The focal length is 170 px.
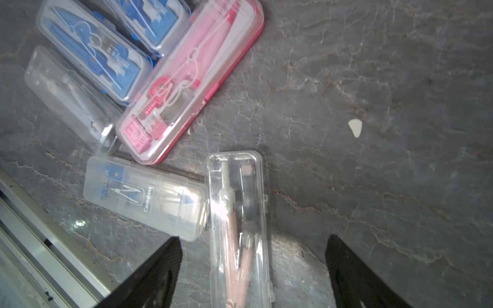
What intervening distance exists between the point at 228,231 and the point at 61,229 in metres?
0.210

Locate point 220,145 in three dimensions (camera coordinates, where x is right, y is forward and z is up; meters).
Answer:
(-0.025, 0.151, 0.003)

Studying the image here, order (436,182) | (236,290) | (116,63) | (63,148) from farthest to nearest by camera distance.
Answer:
1. (63,148)
2. (116,63)
3. (236,290)
4. (436,182)

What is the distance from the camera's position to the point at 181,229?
5.48 inches

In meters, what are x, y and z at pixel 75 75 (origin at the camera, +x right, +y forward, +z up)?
(-0.197, 0.194, 0.077)

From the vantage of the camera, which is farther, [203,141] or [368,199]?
[203,141]

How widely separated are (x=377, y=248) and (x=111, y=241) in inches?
9.50

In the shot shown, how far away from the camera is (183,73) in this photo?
14.6 centimetres

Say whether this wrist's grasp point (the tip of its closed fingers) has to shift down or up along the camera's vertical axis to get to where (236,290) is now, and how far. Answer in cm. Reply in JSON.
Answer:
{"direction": "down", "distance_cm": 5.1}

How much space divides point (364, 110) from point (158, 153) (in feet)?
0.550

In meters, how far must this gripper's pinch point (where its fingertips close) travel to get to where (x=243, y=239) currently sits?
0.046

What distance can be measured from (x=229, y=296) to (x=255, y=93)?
153 millimetres

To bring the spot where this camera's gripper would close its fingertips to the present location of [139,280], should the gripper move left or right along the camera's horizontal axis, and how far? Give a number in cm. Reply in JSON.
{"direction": "left", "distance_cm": 4.3}

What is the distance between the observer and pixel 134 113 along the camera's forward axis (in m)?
0.158

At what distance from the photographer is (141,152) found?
0.154 meters

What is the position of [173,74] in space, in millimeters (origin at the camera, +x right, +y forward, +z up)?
(-65, 148, 60)

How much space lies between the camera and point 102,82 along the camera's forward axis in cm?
17.3

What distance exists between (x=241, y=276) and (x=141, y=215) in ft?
0.319

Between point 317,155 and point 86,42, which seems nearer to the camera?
point 317,155

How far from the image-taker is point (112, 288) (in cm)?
17.8

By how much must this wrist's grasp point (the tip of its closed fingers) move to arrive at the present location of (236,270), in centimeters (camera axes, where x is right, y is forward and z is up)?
(-1.1, 4.2, -3.8)

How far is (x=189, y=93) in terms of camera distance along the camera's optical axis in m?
0.143

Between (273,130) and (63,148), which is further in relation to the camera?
(63,148)

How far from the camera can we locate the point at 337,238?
0.290 ft

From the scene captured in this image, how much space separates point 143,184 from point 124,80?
9.4 cm

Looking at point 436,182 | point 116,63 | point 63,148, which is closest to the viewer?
point 436,182

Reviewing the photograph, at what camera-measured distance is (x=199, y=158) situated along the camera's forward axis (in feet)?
0.510
